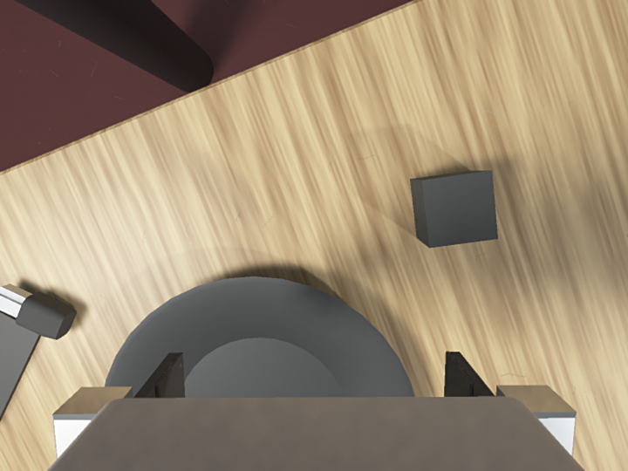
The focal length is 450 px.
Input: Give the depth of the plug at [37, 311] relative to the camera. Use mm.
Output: I'd estimate 223 millimetres.
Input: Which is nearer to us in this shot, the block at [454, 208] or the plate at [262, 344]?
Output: Looks like the block.
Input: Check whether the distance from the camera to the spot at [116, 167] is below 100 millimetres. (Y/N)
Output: N
